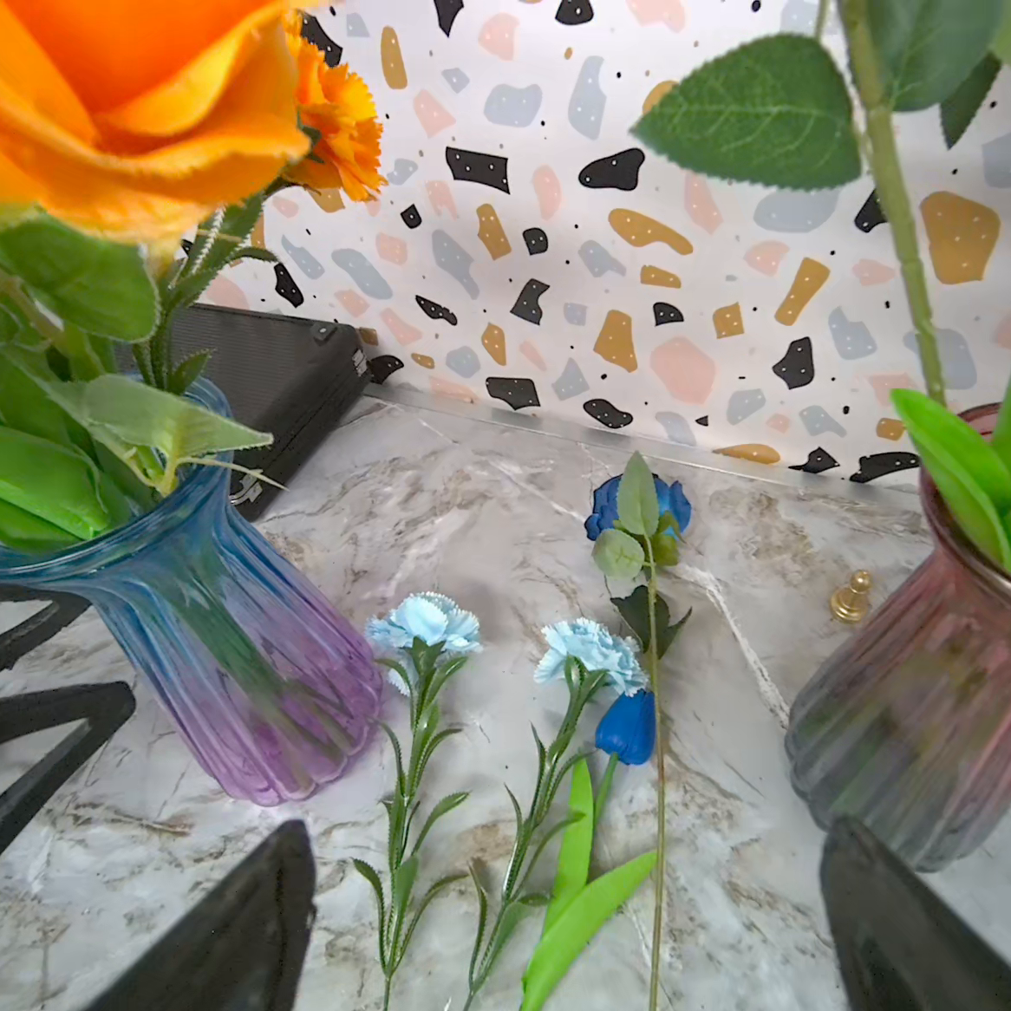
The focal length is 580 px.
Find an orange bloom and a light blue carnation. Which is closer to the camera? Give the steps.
Orange bloom: at (64, 135), depth ≈ 7.8 cm
Light blue carnation: at (584, 641), depth ≈ 34.2 cm
Comparison: 7.8 < 34.2
Closer: orange bloom
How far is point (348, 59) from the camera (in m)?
0.432
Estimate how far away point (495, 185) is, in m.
0.460
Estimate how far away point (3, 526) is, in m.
0.189
